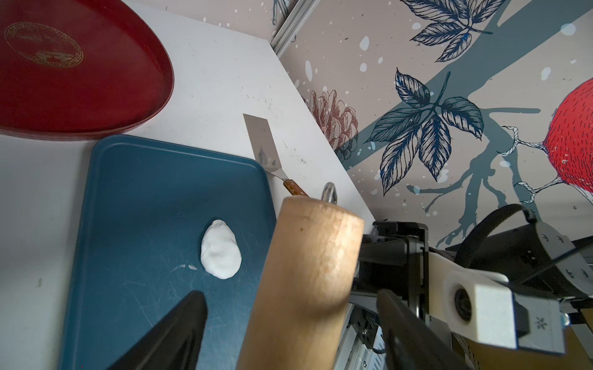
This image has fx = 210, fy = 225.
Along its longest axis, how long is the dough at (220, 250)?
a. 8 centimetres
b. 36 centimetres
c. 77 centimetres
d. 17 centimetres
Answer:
a
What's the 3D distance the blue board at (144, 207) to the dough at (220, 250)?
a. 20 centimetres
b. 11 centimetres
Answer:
b
